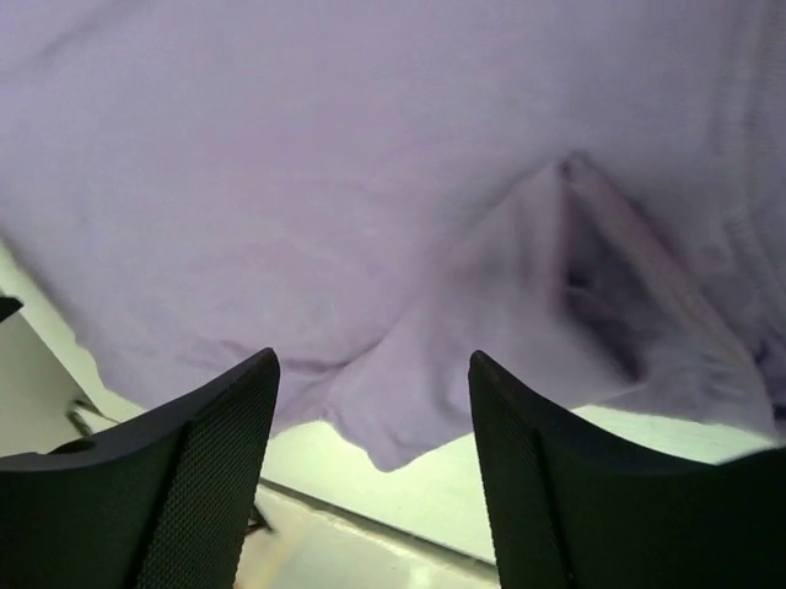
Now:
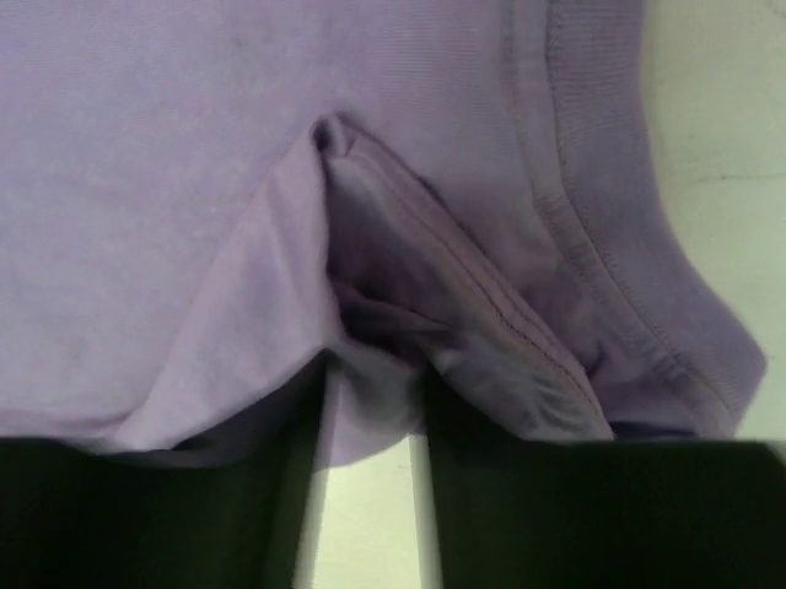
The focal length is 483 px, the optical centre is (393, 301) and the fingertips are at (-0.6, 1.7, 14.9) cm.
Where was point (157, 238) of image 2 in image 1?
[407, 230]
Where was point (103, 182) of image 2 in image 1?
[379, 188]
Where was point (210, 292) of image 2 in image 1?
[446, 268]
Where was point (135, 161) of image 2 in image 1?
[410, 175]
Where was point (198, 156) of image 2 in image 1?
[460, 174]
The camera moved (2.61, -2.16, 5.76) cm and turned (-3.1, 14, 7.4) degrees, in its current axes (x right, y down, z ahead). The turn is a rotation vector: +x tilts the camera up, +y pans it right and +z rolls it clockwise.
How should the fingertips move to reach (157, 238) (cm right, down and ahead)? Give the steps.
In image 1: (407, 230)
Lens distortion: small
Without the rotation = (407, 230) rotated by (3.1, -14, -7.4) degrees = (276, 207)
Shift in x = 276 − 157 = 119 px
Pixels from centre = 276 − 393 = -117 px
Depth = (focal length × move right − pixels from centre × move ahead) ÷ shift = (483 × 2.61 − (-117) × 5.76) ÷ 119 = (1260.63 − (-673.92)) ÷ 119 = 1934.55 ÷ 119 = 16.3 cm
Right of the camera = (x − centre x) × depth ÷ focal length = (157 − 393) × 16.3 ÷ 483 = -8.0 cm
Down from the camera = (y − centre y) × depth ÷ focal length = (238 − 301) × 16.3 ÷ 483 = -2.1 cm
From the fingertips = (right, down, depth) − fingertips = (-8.0, -2.1, 16.3) − (-0.6, 1.7, 14.9) = (-7.4, -3.8, 1.4) cm
If I closed now, would that point be between the fingertips? no
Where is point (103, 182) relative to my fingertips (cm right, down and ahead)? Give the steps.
In image 1: (379, 188)
Lens distortion: small
Without the rotation = (379, 188) rotated by (3.1, -14, -7.4) degrees = (239, 165)
Shift in x = 239 − 103 = 136 px
Pixels from centre = 239 − 393 = -154 px
Depth = (focal length × move right − pixels from centre × move ahead) ÷ shift = (483 × 2.61 − (-154) × 5.76) ÷ 136 = (1260.63 − (-887.04)) ÷ 136 = 2147.67 ÷ 136 = 15.8 cm
Right of the camera ≈ -9.6 cm
Down from the camera ≈ -4.0 cm
From the fingertips = (right, down, depth) − fingertips = (-9.6, -4.0, 15.8) − (-0.6, 1.7, 14.9) = (-9.0, -5.7, 0.9) cm
If I closed now, would that point be between the fingertips? no
